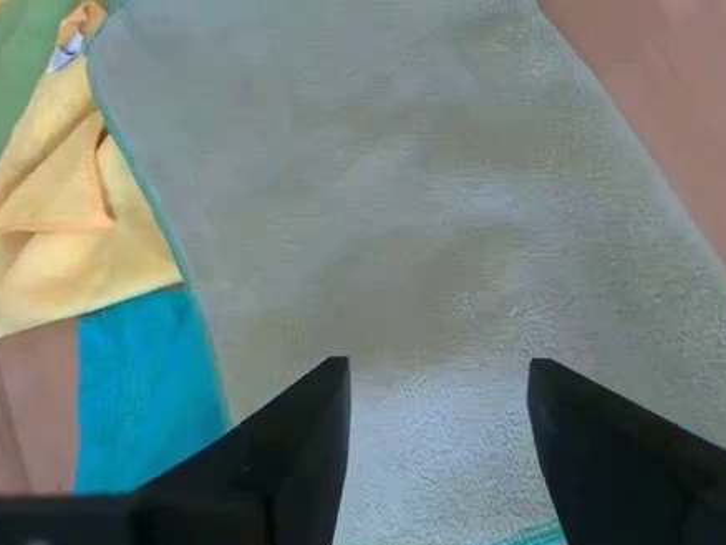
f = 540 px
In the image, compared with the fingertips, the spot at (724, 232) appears higher.
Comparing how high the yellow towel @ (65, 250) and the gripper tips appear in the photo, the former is higher.
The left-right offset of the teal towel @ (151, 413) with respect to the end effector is 151 mm left.
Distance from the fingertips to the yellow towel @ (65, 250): 302 mm.
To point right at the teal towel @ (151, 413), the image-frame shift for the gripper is down.
